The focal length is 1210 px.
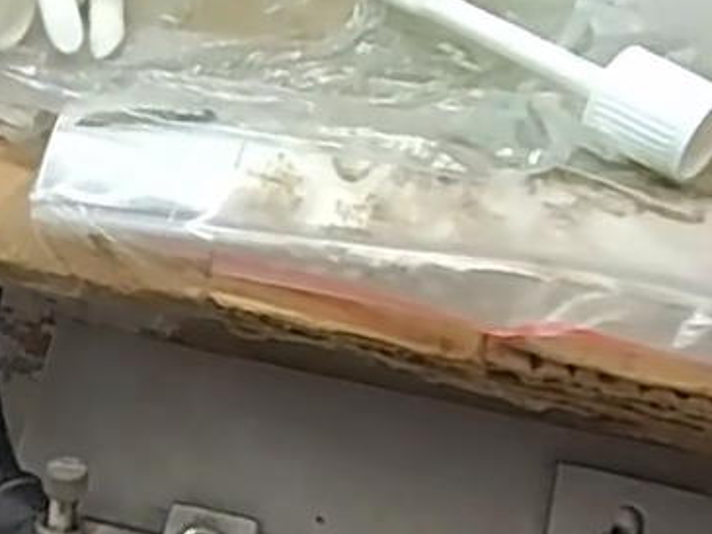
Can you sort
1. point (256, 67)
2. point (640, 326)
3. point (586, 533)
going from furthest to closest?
1. point (586, 533)
2. point (256, 67)
3. point (640, 326)

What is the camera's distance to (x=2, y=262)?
0.708 feet

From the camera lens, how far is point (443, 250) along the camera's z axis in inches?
7.95

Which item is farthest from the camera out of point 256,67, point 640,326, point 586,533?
point 586,533

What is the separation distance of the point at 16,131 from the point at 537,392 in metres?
0.110

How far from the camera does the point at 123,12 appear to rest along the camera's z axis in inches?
9.96

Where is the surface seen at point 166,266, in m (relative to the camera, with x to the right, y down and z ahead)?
(-0.033, 0.000, 0.210)

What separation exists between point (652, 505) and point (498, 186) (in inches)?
4.00

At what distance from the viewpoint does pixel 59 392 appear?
0.288 meters

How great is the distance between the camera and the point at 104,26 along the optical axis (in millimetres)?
249

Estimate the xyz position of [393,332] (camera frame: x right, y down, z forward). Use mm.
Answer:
(6, 11, 208)

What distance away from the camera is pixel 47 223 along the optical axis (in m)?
0.213

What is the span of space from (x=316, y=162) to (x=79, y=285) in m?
0.048

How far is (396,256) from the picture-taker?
0.661 ft

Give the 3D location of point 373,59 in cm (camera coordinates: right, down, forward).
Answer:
(0.3, -4.2, 24.7)

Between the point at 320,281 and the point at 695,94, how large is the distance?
7.4 centimetres

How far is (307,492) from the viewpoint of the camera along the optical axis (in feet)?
0.936

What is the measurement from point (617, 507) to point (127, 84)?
14.3 cm

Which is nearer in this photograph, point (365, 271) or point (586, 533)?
point (365, 271)

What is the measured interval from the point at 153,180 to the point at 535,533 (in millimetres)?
125

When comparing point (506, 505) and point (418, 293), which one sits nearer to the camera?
point (418, 293)

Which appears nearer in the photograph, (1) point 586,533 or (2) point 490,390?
(2) point 490,390

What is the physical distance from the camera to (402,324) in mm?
207
